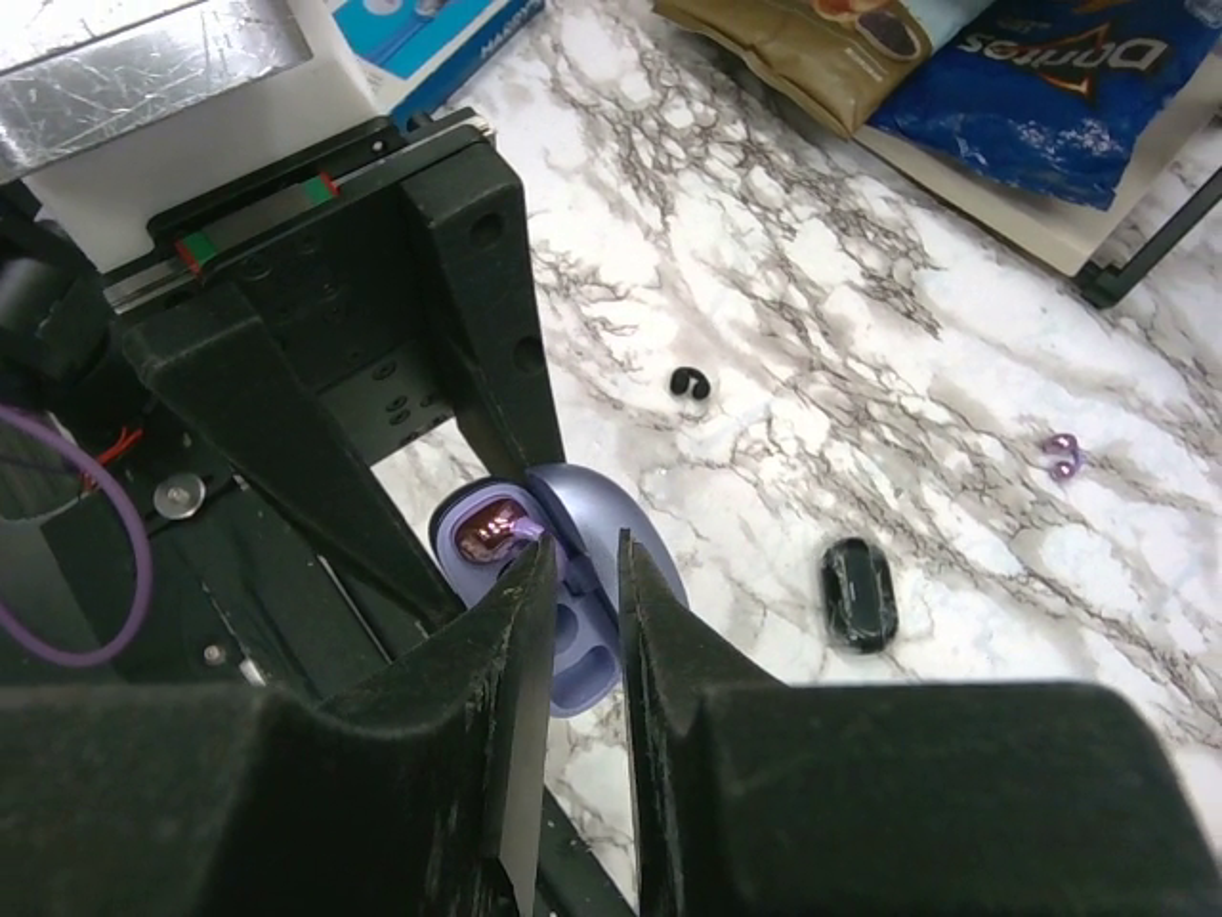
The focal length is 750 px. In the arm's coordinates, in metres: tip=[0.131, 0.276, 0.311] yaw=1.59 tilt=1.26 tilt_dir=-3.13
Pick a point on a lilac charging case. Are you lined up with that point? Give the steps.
Lilac charging case: pixel (583, 507)
Spot straight below the gripper: (587, 585)
Error right in the picture ≈ -0.001 m
Error up in the picture ≈ 0.014 m
Picture right, in the arm's axes = (cos(yaw), sin(yaw)) = (cos(1.59), sin(1.59)) = (-0.019, 1.000)
Picture up, in the arm's axes = (-sin(yaw), cos(yaw)) = (-1.000, -0.019)
Move = error right × picture right + error up × picture up = -0.001 × (-0.019, 1.000) + 0.014 × (-1.000, -0.019) = (-0.014, -0.001) m
Target = tip + move = (0.131, 0.276) + (-0.014, -0.001) = (0.117, 0.275) m
Distance to move = √((-0.014)² + (-0.001)²) = 0.014 m
Lined up (within 0.02 m)? 0.014 < 0.02, so yes
